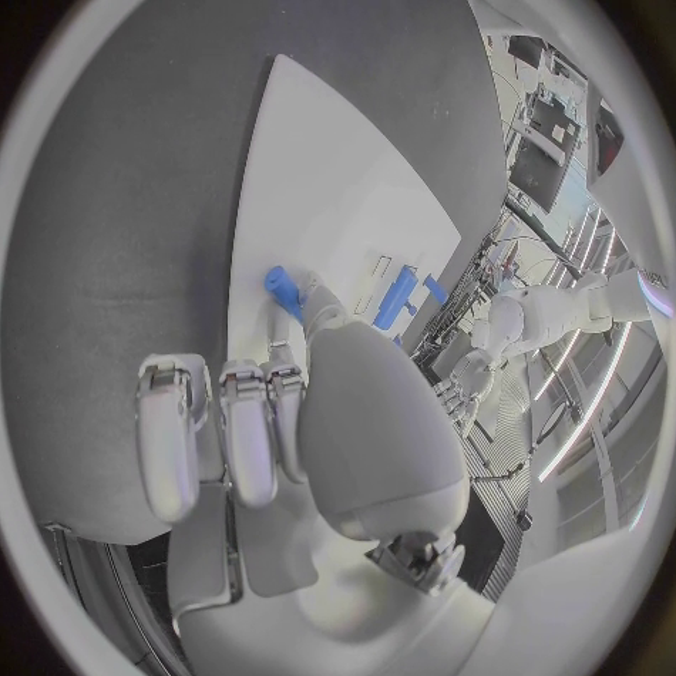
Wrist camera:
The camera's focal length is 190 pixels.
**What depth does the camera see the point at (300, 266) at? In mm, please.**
Roughly 132 millimetres.

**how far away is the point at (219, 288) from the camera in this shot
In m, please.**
Close to 0.103 metres.

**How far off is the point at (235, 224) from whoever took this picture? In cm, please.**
8.8 centimetres from the camera.

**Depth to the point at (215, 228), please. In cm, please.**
8.2 centimetres from the camera.

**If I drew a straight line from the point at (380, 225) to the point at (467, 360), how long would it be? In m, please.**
Estimated: 0.349 metres.

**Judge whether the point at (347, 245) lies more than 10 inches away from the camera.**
no

